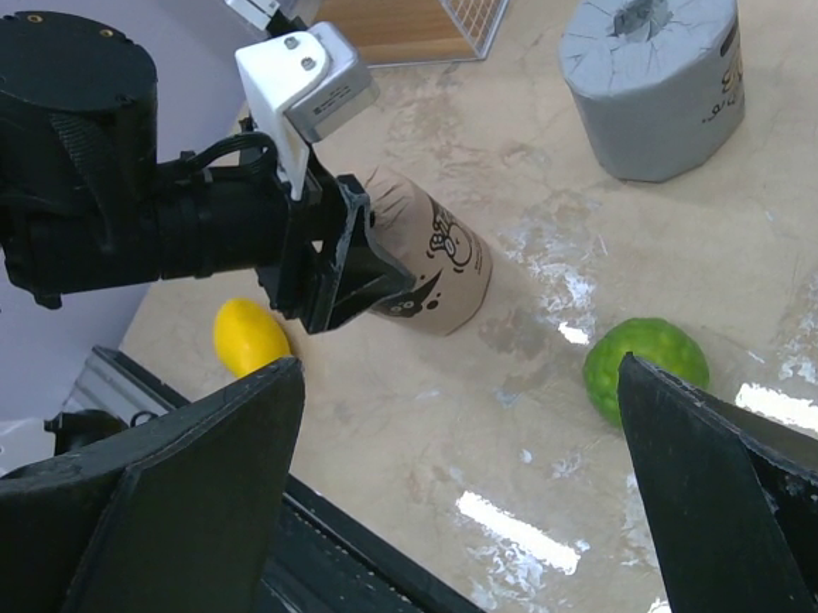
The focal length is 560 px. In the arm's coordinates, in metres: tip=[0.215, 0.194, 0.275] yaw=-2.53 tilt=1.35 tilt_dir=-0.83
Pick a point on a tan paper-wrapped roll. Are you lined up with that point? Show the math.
Tan paper-wrapped roll: pixel (418, 232)
Going straight down, the gripper lands at: (662, 480)
Offset right in the image ≈ -0.119 m
Offset up in the image ≈ 0.161 m
Image right, in the arm's axes = (cos(yaw), sin(yaw)) = (cos(-2.53), sin(-2.53)) = (-0.819, -0.574)
Image up, in the arm's axes = (-sin(yaw), cos(yaw)) = (0.574, -0.819)
Move = offset right × image right + offset up × image up = -0.119 × (-0.819, -0.574) + 0.161 × (0.574, -0.819) = (0.190, -0.064) m
Target = tip + move = (0.215, 0.194) + (0.190, -0.064) = (0.405, 0.130) m
Length of the move = √(0.190² + (-0.064)²) = 0.200 m
Lined up (within 0.02 m)? 0.200 ≥ 0.02, so no
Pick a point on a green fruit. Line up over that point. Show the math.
Green fruit: pixel (654, 341)
Going straight down, the gripper lands at: (662, 480)
Offset right in the image ≈ 0.019 m
Offset up in the image ≈ 0.069 m
Image right, in the arm's axes = (cos(yaw), sin(yaw)) = (cos(-2.53), sin(-2.53)) = (-0.819, -0.574)
Image up, in the arm's axes = (-sin(yaw), cos(yaw)) = (0.574, -0.819)
Move = offset right × image right + offset up × image up = 0.019 × (-0.819, -0.574) + 0.069 × (0.574, -0.819) = (0.024, -0.067) m
Target = tip + move = (0.215, 0.194) + (0.024, -0.067) = (0.239, 0.127) m
Length of the move = √(0.024² + (-0.067)²) = 0.071 m
Lined up to begin with (within 0.02 m)? 0.071 ≥ 0.02, so no
